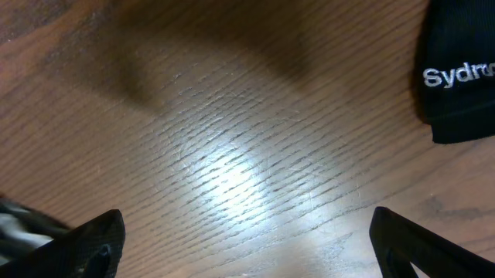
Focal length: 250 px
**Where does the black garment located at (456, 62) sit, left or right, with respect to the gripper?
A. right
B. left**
A.

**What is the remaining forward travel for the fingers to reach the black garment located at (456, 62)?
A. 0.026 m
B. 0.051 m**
B.

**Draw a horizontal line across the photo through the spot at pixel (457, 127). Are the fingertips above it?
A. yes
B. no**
B.

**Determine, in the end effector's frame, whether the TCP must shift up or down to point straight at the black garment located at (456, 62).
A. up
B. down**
A.

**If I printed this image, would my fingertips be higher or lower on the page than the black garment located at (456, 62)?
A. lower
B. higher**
A.

